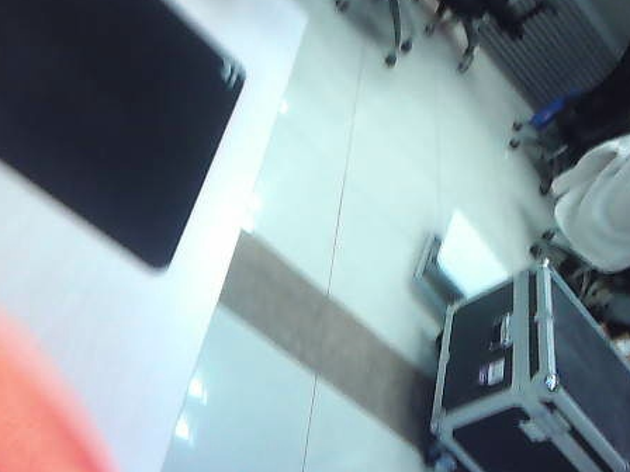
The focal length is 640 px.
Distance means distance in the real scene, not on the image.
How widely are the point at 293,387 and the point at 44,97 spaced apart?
50.53 inches

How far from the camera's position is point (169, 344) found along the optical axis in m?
0.46

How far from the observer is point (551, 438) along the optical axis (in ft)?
5.63

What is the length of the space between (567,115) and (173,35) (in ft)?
13.91

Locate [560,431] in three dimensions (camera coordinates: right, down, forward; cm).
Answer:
(64.3, 51.4, 169.2)

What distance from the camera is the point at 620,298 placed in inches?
133.48

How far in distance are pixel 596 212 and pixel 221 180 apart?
10.264ft

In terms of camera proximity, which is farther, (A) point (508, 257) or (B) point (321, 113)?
(A) point (508, 257)

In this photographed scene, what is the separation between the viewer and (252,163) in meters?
0.64

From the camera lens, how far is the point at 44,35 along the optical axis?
50.5cm

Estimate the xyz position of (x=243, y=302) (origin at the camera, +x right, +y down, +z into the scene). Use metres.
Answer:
(-0.185, 0.174, 1.665)

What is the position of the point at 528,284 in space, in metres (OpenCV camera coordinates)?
(0.669, 0.152, 2.013)

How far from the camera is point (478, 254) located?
2.66m

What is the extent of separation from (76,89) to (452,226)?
7.278 feet

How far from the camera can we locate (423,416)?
2.03 meters

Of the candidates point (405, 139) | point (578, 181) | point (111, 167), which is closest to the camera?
point (111, 167)

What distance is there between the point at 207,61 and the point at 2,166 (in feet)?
0.95

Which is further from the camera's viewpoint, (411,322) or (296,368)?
(411,322)

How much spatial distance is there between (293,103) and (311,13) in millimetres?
736

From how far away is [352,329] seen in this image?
6.430 feet

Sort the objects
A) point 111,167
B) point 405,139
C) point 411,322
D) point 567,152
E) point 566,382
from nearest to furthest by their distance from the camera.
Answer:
point 111,167
point 566,382
point 411,322
point 405,139
point 567,152

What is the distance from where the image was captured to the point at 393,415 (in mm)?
1906

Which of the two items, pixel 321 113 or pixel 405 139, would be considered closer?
pixel 321 113
